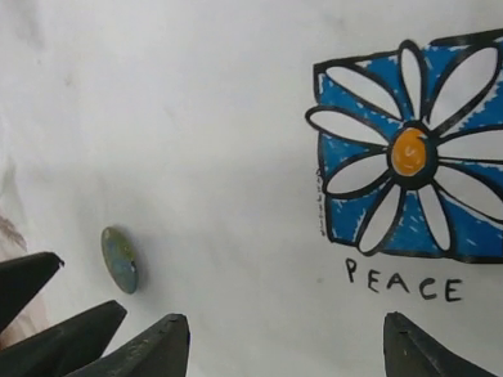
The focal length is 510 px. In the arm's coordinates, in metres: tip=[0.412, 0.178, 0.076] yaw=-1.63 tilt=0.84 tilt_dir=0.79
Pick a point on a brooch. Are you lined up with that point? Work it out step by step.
Brooch: pixel (122, 259)
Where the gripper would land if lowered straight down: (384, 272)
Error right in the image ≈ -0.176 m
Error up in the image ≈ -0.033 m (measured in the arm's xy plane; from this camera angle, the point appears above the landing spot)
Image right, in the arm's axes = (cos(yaw), sin(yaw)) = (cos(-1.63), sin(-1.63)) = (-0.059, -0.998)
Image up, in the arm's axes = (-sin(yaw), cos(yaw)) = (0.998, -0.059)
Move = error right · image right + error up · image up = -0.176 · (-0.059, -0.998) + (-0.033) · (0.998, -0.059) = (-0.023, 0.178) m
Goal = tip + move = (0.412, 0.178) + (-0.023, 0.178) = (0.389, 0.356) m
Length of the move = √((-0.023)² + 0.178²) = 0.179 m
Lined up (within 0.02 m)? 0.179 ≥ 0.02, so no
